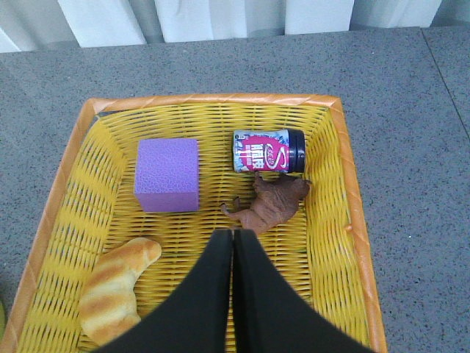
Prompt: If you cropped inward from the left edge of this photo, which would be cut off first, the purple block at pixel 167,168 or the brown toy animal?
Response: The purple block

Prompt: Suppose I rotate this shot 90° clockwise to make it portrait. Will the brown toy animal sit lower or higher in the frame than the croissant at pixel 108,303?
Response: Lower

